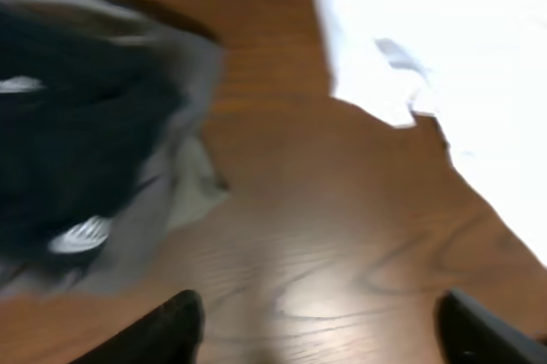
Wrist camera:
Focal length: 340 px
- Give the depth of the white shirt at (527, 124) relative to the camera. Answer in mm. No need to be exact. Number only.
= 417
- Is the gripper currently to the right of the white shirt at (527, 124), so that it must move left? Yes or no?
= no
